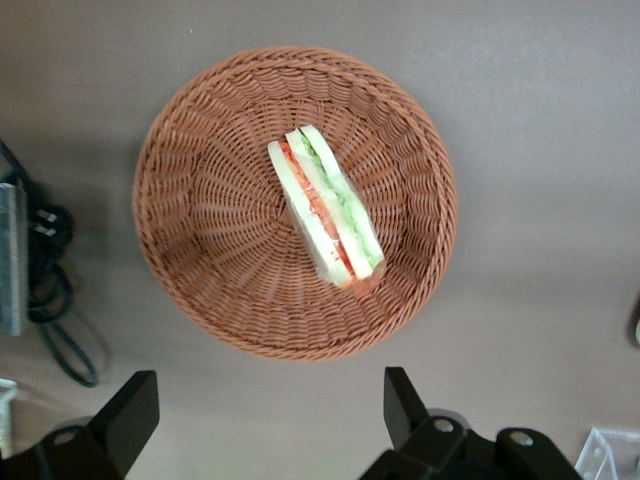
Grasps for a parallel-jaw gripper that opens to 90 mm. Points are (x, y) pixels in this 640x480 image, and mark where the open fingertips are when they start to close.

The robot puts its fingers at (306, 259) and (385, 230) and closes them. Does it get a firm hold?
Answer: Yes

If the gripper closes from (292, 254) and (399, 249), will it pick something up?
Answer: Yes

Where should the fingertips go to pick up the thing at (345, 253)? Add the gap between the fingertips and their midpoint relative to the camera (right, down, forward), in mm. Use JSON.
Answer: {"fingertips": [[297, 262], [386, 215]], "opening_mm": 80, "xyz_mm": [14, -4, 304]}

